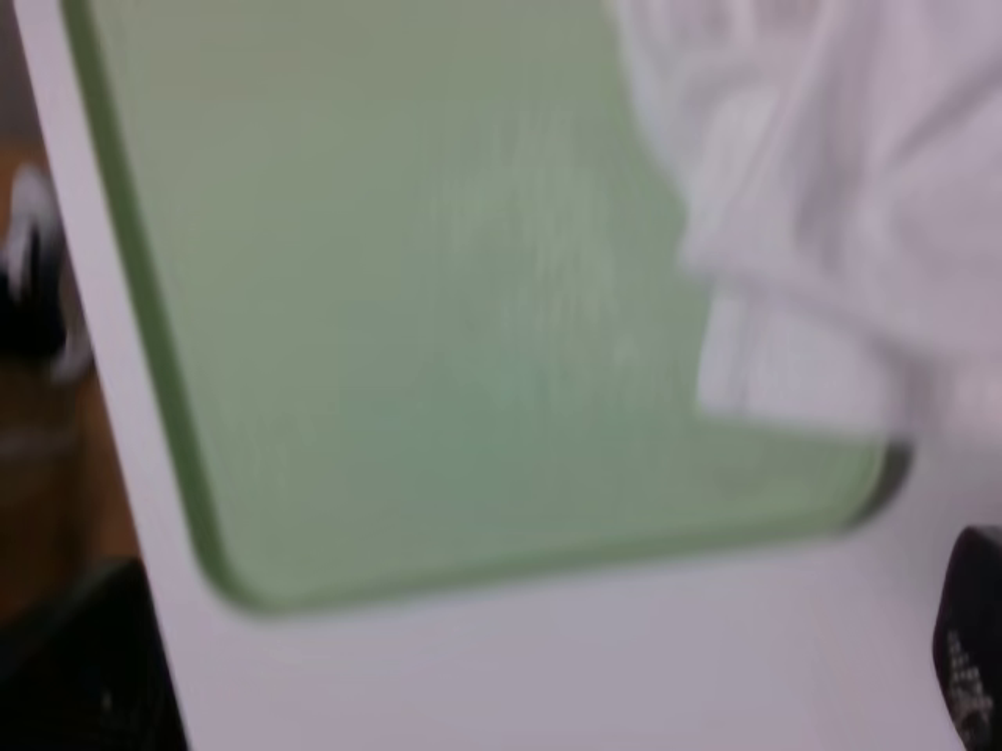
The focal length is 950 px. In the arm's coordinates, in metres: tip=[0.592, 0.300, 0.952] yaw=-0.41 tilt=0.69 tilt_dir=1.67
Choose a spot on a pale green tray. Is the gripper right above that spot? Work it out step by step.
Pale green tray: pixel (398, 219)
Spot straight below the gripper: (744, 578)
Error right in the image ≈ -0.111 m
Error up in the image ≈ 0.125 m
Image right, in the arm's axes = (cos(yaw), sin(yaw)) = (cos(-0.41), sin(-0.41)) = (0.917, -0.399)
Image up, in the arm's axes = (-sin(yaw), cos(yaw)) = (0.399, 0.917)
Move = error right · image right + error up · image up = -0.111 · (0.917, -0.399) + 0.125 · (0.399, 0.917) = (-0.052, 0.159) m
Target = tip + move = (0.592, 0.300) + (-0.052, 0.159) = (0.540, 0.459) m
Length of the move = √((-0.052)² + 0.159²) = 0.167 m
Lined up (within 0.02 m)? 0.167 ≥ 0.02, so no
